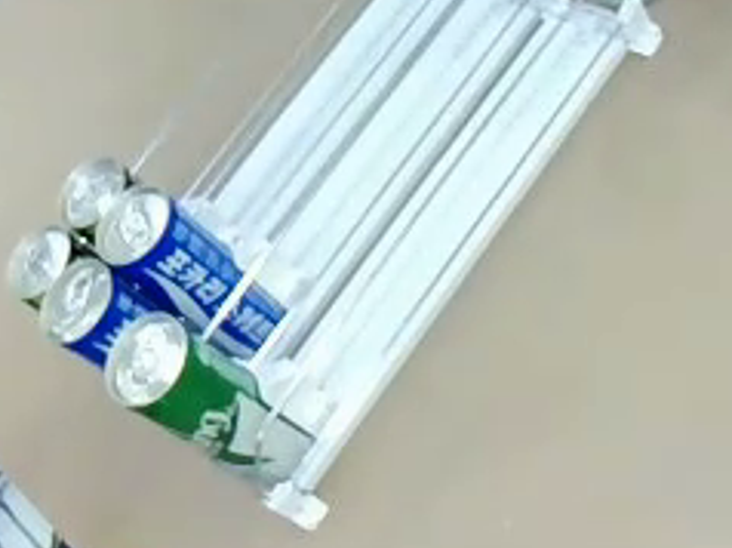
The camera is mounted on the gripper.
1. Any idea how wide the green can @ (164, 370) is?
Somewhere near 1.9 in.
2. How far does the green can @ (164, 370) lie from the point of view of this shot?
Around 21.5 in.
